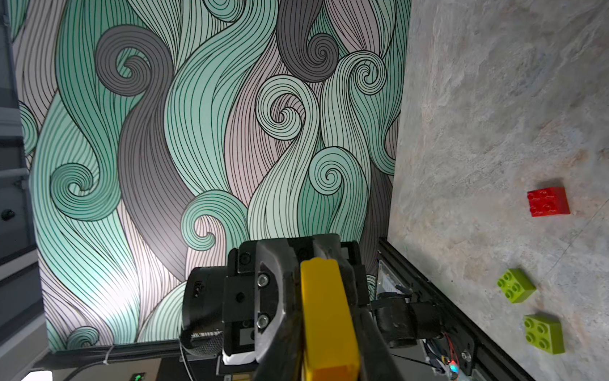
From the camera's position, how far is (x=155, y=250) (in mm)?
714

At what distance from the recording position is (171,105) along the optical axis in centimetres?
64.9

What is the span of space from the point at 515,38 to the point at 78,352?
119.0 cm

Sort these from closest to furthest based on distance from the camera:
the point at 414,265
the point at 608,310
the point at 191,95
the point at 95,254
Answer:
1. the point at 608,310
2. the point at 414,265
3. the point at 191,95
4. the point at 95,254

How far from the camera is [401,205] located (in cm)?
64.9

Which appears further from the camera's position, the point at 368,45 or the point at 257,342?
the point at 368,45

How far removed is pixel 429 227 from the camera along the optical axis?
1.745ft

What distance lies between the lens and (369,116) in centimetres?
71.1

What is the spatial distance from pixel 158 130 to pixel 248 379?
0.571m

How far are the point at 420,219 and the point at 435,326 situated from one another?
0.684 ft

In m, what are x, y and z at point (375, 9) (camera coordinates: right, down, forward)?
(0.200, -0.475, 0.655)

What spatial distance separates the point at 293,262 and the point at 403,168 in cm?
59.1

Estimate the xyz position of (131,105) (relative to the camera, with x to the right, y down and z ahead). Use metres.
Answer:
(-0.429, -0.199, 0.639)

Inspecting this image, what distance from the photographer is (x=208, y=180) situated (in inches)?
27.32

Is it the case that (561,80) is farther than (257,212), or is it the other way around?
(257,212)

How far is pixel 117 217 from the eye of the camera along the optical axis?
2.254ft

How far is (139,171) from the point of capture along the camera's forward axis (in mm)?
671

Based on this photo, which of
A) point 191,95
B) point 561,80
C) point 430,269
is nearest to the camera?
point 561,80

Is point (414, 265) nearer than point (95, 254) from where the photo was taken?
Yes

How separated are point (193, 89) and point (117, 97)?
7.02 inches

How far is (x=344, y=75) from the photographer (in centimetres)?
68.2

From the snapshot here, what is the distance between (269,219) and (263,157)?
173 mm

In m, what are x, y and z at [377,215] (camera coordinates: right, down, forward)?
(0.242, 0.075, 0.776)
